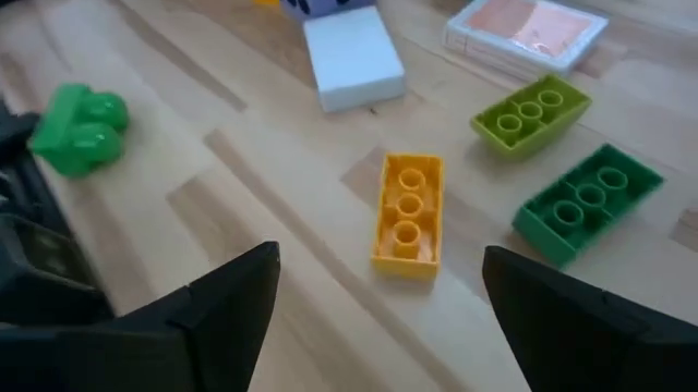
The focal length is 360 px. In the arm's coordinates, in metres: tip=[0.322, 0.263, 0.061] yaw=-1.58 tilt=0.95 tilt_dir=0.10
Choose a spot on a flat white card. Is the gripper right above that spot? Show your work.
Flat white card: at (351, 57)
Where the gripper would land: (397, 320)
Gap right in the image ≈ -0.019 m
Gap up in the image ≈ 0.178 m
Image right, in the arm's axes = (cos(yaw), sin(yaw)) = (cos(-1.58), sin(-1.58)) = (-0.009, -1.000)
Image up, in the arm's axes = (-sin(yaw), cos(yaw)) = (1.000, -0.009)
Move = gap right · image right + gap up · image up = -0.019 · (-0.009, -1.000) + 0.178 · (1.000, -0.009) = (0.178, 0.017) m
New position = tip + move = (0.322, 0.263) + (0.178, 0.017) = (0.500, 0.280) m
Distance to move = √(0.178² + 0.017²) = 0.179 m
Lined up (within 0.02 m)? 0.179 ≥ 0.02, so no
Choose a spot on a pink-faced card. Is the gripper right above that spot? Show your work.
Pink-faced card: at (526, 28)
Where the gripper would land: (397, 320)
Gap right in the image ≈ 0.105 m
Gap up in the image ≈ 0.193 m
Image right, in the arm's axes = (cos(yaw), sin(yaw)) = (cos(-1.58), sin(-1.58)) = (-0.009, -1.000)
Image up, in the arm's axes = (-sin(yaw), cos(yaw)) = (1.000, -0.009)
Move = gap right · image right + gap up · image up = 0.105 · (-0.009, -1.000) + 0.193 · (1.000, -0.009) = (0.192, -0.107) m
New position = tip + move = (0.322, 0.263) + (0.192, -0.107) = (0.514, 0.156) m
Distance to move = √(0.192² + (-0.107)²) = 0.220 m
Lined up (within 0.02 m)? 0.220 ≥ 0.02, so no
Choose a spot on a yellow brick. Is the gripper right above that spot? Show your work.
Yellow brick: at (408, 212)
Where the gripper would land: (397, 320)
Gap right in the image ≈ 0.010 m
Gap up in the image ≈ 0.049 m
Image right, in the arm's axes = (cos(yaw), sin(yaw)) = (cos(-1.58), sin(-1.58)) = (-0.009, -1.000)
Image up, in the arm's axes = (-sin(yaw), cos(yaw)) = (1.000, -0.009)
Move = gap right · image right + gap up · image up = 0.010 · (-0.009, -1.000) + 0.049 · (1.000, -0.009) = (0.049, -0.010) m
New position = tip + move = (0.322, 0.263) + (0.049, -0.010) = (0.371, 0.253) m
Distance to move = √(0.049² + (-0.010)²) = 0.050 m
Lined up (within 0.02 m)? 0.050 ≥ 0.02, so no
